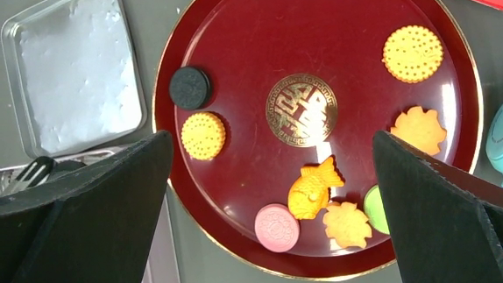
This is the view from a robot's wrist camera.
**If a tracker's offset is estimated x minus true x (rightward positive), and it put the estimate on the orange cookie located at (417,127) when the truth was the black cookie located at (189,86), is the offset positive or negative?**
positive

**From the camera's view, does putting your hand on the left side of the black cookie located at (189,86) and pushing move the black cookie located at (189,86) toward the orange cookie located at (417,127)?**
yes

